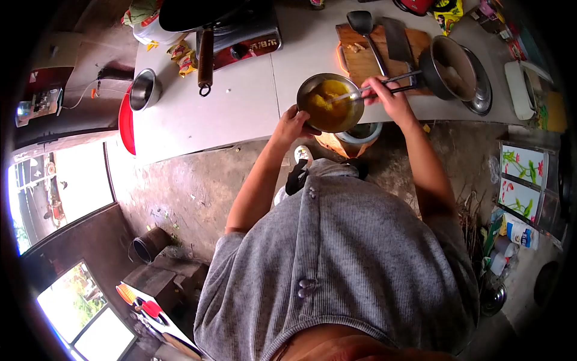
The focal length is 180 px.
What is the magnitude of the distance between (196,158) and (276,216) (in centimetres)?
143.4

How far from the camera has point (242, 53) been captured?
471mm

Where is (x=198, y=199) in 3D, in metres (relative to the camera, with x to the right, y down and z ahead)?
(-0.849, 0.214, 1.516)

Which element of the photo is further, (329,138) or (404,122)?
(329,138)

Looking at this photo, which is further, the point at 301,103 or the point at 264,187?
the point at 301,103

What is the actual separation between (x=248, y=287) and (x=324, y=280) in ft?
0.278

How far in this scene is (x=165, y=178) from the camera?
1.500 meters

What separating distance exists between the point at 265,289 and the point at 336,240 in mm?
98

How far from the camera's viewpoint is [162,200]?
1.578 metres

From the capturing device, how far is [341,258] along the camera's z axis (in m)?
0.182

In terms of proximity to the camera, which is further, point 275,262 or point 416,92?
point 416,92

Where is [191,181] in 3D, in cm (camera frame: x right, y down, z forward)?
(-91.3, 4.4, 149.0)

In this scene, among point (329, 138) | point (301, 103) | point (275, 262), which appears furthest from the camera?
point (329, 138)

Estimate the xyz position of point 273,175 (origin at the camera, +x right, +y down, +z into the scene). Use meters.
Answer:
(-0.037, -0.002, 0.374)

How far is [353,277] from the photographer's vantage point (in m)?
0.162

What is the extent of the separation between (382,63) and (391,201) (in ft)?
1.635

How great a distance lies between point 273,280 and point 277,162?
0.786 ft

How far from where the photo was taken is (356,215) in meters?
0.220

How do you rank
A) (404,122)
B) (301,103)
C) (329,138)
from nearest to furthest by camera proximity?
(404,122) < (301,103) < (329,138)

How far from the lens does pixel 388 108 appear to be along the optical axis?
0.973 feet

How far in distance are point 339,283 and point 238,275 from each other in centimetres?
11.7

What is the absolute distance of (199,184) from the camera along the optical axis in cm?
148.8

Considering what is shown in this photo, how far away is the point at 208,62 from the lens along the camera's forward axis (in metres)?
0.298
